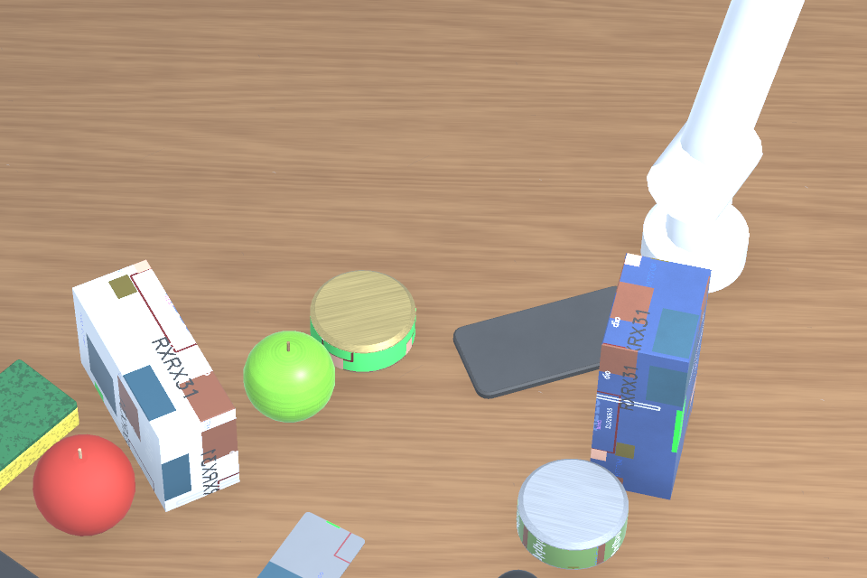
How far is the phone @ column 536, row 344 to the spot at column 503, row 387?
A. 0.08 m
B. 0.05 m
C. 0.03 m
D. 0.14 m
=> B.
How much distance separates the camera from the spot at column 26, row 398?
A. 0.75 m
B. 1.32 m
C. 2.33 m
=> C.
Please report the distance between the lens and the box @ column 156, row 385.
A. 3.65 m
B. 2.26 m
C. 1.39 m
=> B.
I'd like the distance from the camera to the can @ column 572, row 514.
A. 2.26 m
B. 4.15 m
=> A.
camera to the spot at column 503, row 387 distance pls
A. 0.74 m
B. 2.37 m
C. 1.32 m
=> B.
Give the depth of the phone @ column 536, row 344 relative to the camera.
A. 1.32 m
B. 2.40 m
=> B.
